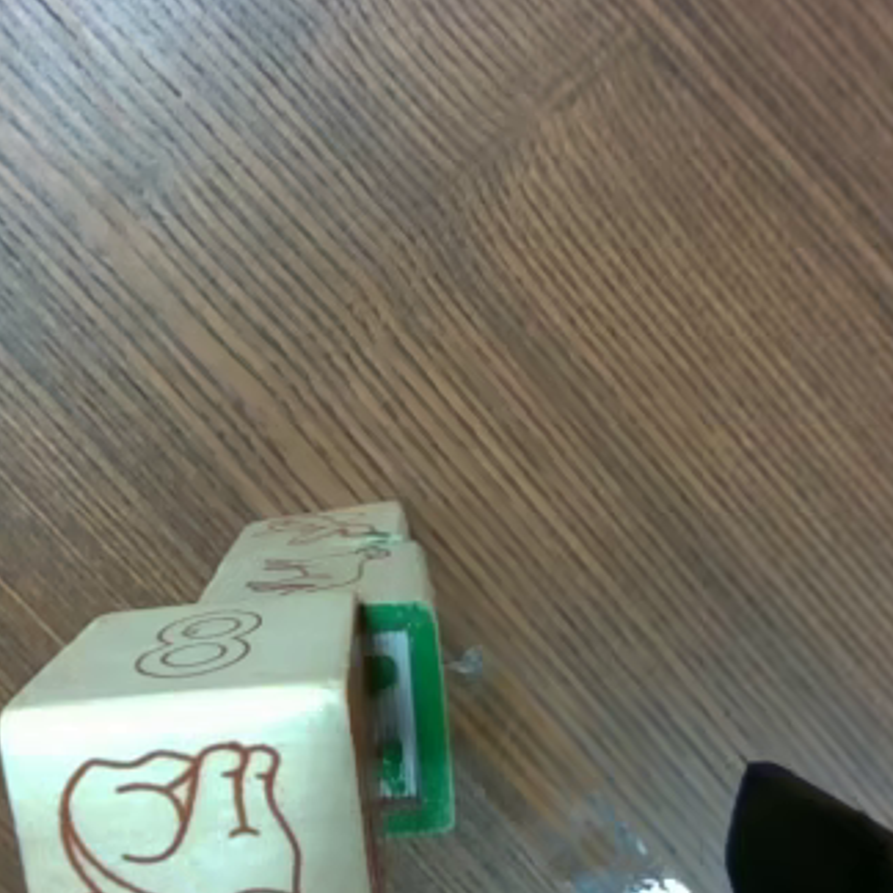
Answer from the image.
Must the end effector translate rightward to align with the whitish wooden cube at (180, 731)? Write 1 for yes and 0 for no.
0
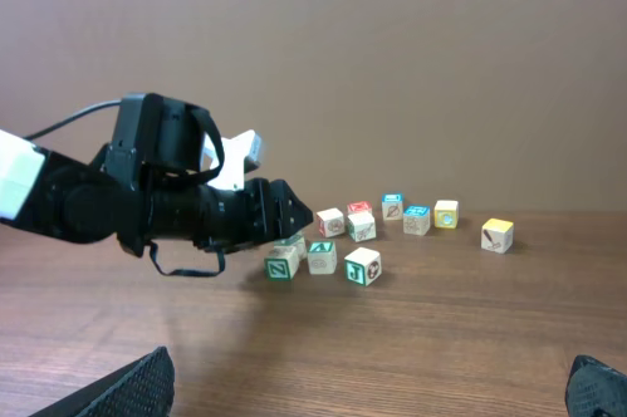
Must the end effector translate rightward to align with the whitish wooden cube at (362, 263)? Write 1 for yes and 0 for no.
0
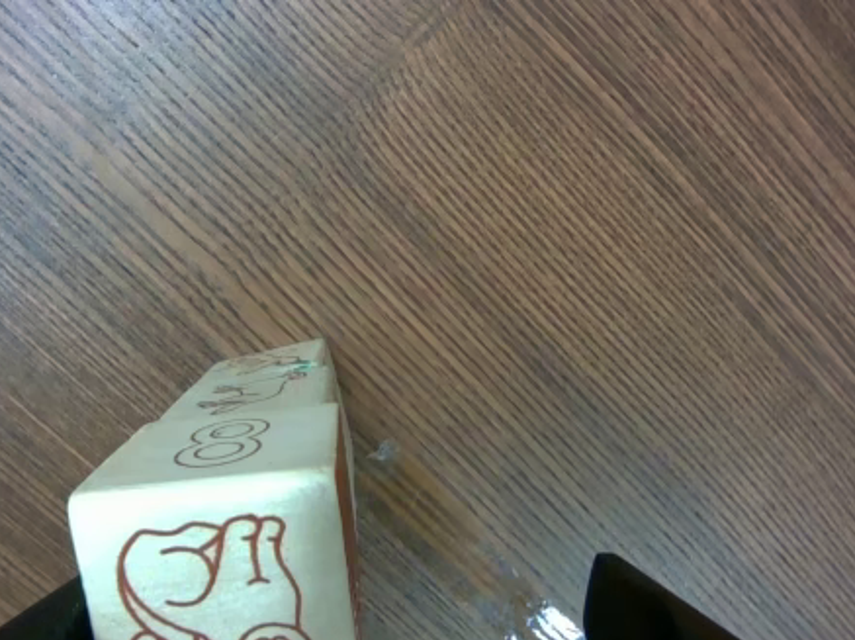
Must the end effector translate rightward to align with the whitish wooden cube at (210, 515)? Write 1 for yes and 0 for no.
0
